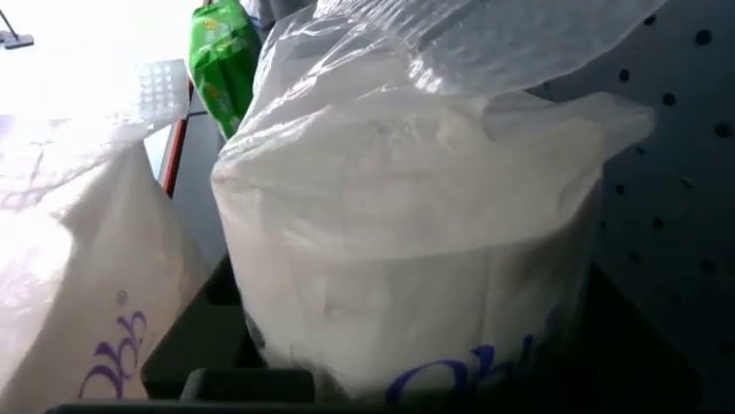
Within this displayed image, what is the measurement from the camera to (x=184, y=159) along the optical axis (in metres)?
0.407

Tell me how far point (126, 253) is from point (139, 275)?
0.041 ft

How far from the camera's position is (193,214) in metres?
0.346

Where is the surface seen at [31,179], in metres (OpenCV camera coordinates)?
(-0.129, -0.010, 0.140)

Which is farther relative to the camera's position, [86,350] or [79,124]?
[79,124]

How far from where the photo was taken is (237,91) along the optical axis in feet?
1.265

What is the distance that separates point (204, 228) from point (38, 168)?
19.1 cm

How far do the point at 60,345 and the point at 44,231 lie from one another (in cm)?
3.8

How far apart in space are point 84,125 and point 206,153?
25.7 cm

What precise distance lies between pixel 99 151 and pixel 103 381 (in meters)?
0.090

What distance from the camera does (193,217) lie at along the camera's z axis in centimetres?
34.3

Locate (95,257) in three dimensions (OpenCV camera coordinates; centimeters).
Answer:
(-10.3, 1.9, 13.9)

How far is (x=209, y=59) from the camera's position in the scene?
361 millimetres

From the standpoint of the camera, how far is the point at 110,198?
0.151 m

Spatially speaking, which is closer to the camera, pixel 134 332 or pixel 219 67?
pixel 134 332

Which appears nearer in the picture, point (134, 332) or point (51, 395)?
point (51, 395)

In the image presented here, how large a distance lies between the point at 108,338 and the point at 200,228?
0.201 metres

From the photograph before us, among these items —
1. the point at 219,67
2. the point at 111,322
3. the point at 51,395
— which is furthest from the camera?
the point at 219,67

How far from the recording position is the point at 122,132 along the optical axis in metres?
0.159

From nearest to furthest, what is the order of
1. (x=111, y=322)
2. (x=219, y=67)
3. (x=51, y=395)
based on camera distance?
(x=51, y=395) → (x=111, y=322) → (x=219, y=67)

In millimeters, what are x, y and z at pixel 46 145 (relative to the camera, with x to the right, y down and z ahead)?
(-136, -26, 155)

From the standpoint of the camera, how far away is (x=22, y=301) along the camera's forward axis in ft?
0.361

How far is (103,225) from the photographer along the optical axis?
0.475 feet
